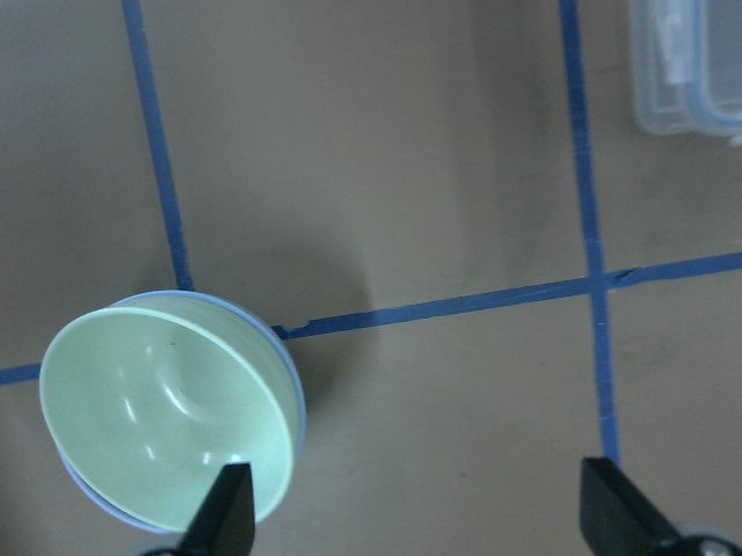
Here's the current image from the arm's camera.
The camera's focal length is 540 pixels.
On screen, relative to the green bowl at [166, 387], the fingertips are lower.
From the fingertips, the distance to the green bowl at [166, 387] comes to 0.214 metres.
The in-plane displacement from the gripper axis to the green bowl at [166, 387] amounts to 0.137 metres left and 0.026 metres down.
